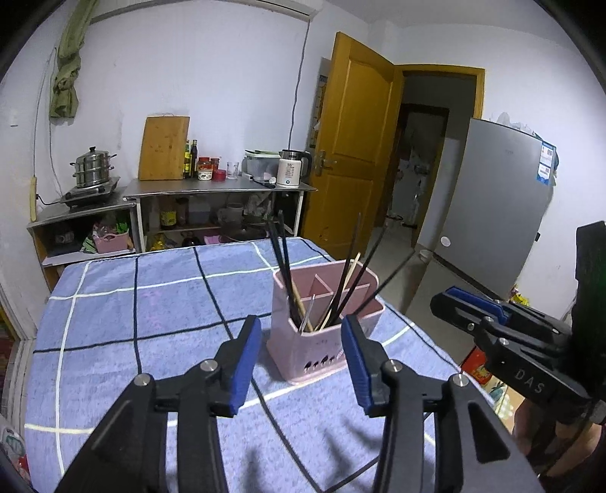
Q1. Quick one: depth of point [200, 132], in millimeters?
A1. Its depth is about 1316 mm.

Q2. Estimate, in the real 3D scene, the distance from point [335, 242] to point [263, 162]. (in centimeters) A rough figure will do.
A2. They're about 92 cm apart.

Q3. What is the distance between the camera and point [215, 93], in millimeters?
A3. Around 1220 mm.

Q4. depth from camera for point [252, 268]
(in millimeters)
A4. Roughly 562 mm.

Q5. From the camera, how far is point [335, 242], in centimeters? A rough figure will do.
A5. 199 cm or so.

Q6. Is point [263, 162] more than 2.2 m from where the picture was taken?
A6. no

